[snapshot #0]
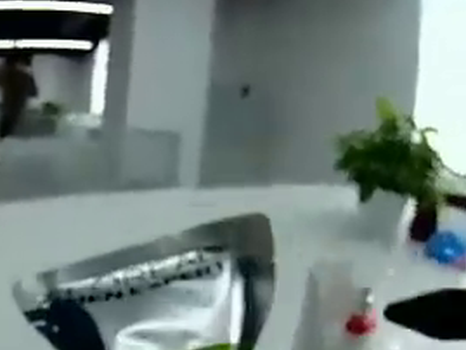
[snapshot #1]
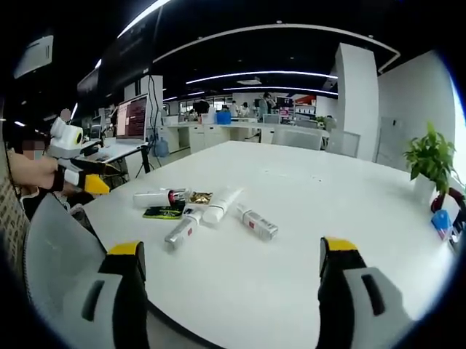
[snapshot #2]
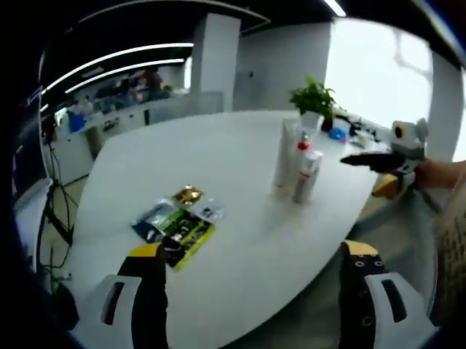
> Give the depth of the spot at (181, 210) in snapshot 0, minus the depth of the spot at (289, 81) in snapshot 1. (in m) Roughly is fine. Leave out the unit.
-3.66
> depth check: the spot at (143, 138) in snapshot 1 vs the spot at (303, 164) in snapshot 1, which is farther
spot at (303, 164) in snapshot 1
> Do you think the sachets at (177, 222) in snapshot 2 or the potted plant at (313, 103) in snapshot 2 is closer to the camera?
sachets
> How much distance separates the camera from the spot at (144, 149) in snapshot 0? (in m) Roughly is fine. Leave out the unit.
2.00
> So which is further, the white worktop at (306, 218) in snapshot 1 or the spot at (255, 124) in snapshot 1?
spot at (255, 124) in snapshot 1
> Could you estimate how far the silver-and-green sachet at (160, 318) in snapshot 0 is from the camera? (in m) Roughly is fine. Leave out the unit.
0.11
